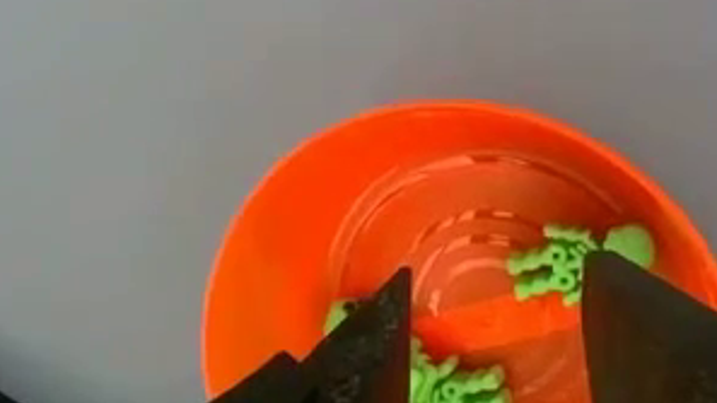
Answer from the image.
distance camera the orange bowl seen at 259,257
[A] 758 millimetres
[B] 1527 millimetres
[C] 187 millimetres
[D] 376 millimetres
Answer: C
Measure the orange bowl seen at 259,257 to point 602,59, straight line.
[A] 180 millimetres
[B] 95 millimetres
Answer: B
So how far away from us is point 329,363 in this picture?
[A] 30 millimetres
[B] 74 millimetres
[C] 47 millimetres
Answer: B
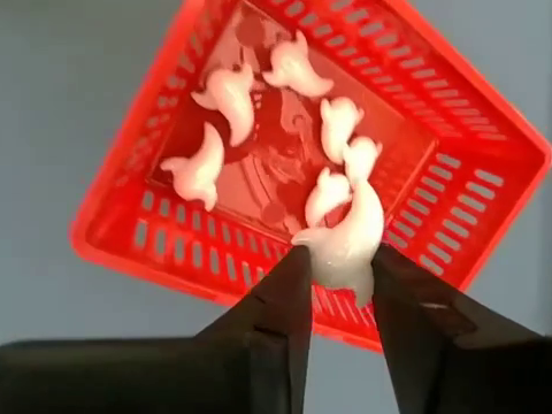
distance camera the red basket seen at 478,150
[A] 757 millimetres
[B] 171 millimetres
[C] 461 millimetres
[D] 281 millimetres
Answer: B
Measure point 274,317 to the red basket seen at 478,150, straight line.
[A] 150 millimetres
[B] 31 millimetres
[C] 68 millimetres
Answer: A
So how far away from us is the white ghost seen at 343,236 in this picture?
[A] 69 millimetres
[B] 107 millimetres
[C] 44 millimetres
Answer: B
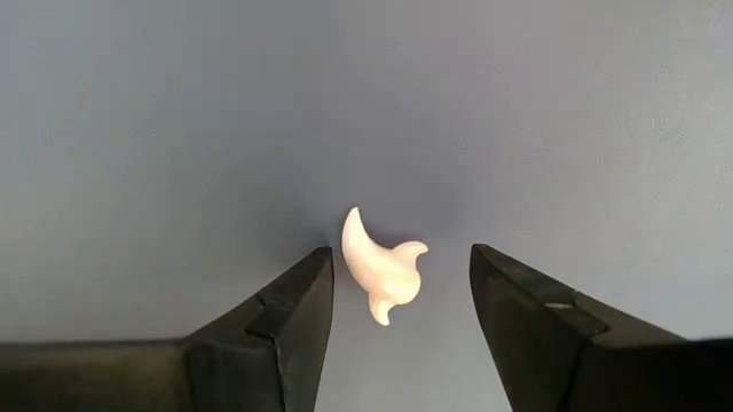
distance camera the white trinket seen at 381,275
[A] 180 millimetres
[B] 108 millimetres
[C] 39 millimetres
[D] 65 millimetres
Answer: B
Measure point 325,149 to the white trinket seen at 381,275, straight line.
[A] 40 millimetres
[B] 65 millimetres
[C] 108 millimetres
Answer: A
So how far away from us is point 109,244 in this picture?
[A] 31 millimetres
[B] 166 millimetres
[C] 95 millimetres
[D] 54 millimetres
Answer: C
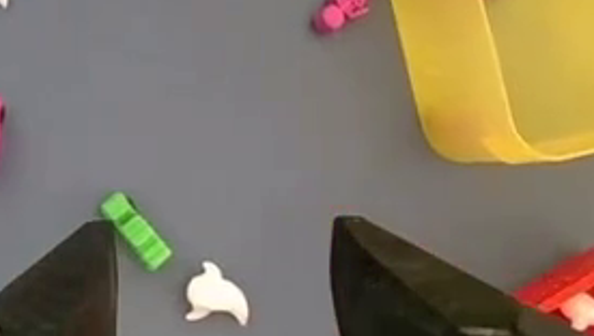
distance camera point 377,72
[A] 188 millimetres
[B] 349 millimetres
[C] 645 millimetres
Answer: B
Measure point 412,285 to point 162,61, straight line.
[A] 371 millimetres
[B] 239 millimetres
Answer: B
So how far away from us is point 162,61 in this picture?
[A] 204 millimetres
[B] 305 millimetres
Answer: B
